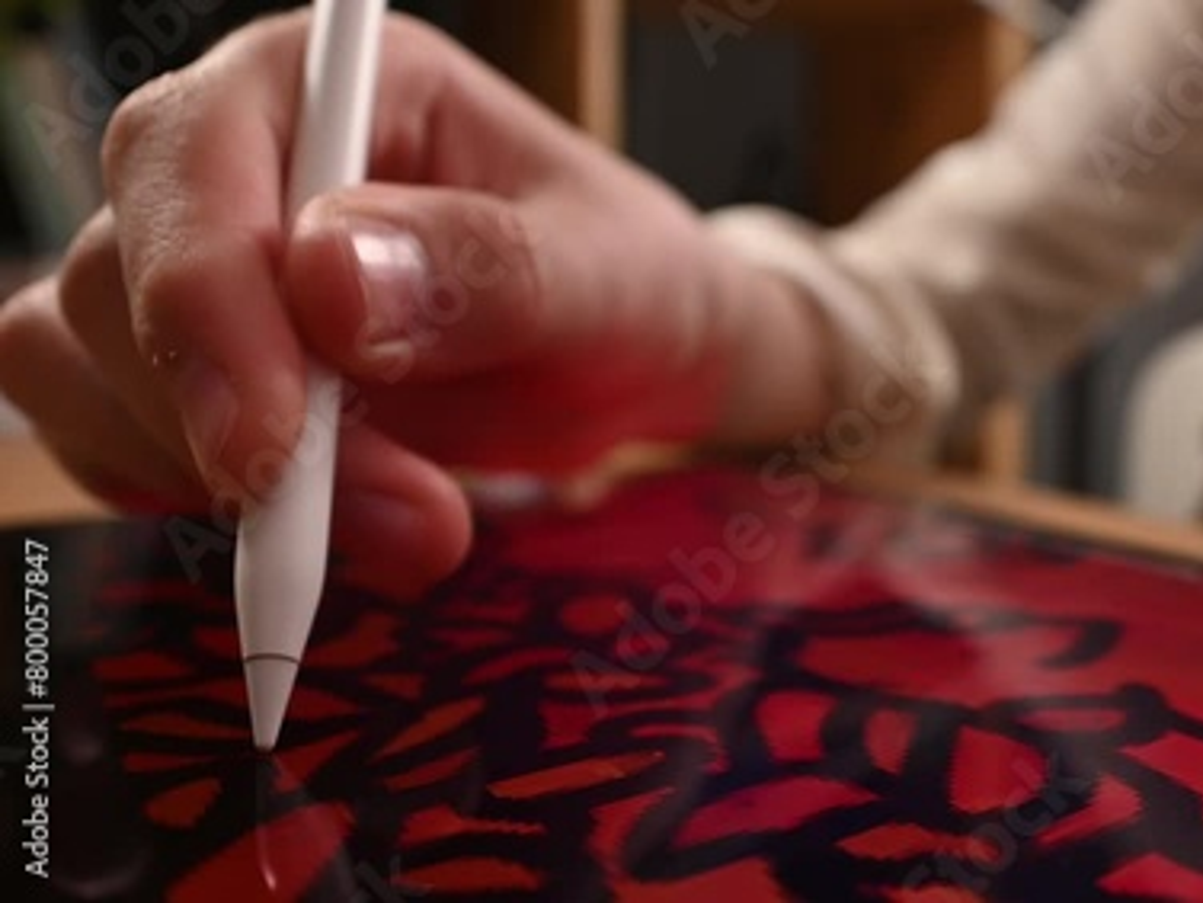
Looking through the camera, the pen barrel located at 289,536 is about 9 inches away.
